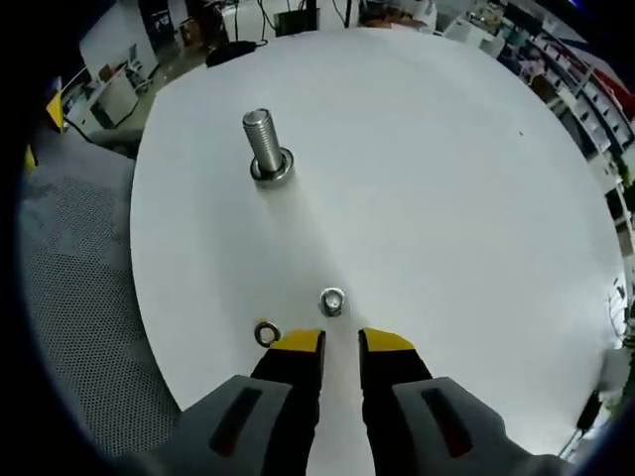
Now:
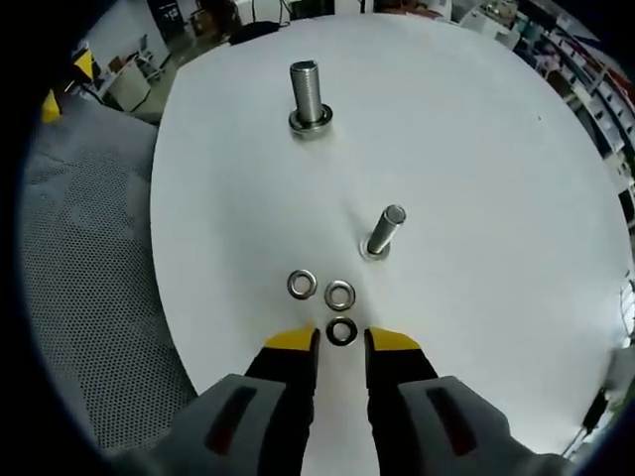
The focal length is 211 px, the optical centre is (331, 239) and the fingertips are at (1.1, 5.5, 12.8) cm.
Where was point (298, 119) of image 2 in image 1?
[259, 167]
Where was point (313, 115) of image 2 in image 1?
[273, 164]
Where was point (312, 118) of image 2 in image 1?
[272, 167]
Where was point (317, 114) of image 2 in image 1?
[277, 163]
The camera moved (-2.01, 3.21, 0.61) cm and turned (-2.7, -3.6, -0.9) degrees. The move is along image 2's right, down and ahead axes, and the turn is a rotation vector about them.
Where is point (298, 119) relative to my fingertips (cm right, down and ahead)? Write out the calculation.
Match in image 1: (259, 167)
Lens distortion: too large to triangulate
Depth ≈ 15.2 cm
Right of the camera ≈ -2.8 cm
Down from the camera ≈ -9.9 cm
From the fingertips = (right, down, depth) - fingertips = (-2.8, -9.9, 15.2) - (1.1, 5.5, 12.8) = (-3.9, -15.4, 2.4) cm
Between the fingers? no
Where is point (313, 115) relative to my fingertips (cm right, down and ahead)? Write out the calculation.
Match in image 1: (273, 164)
Lens distortion: too large to triangulate
Depth ≈ 14.4 cm
Right of the camera ≈ -1.5 cm
Down from the camera ≈ -9.7 cm
From the fingertips = (right, down, depth) - fingertips = (-1.5, -9.7, 14.4) - (1.1, 5.5, 12.8) = (-2.6, -15.2, 1.6) cm
Between the fingers? no
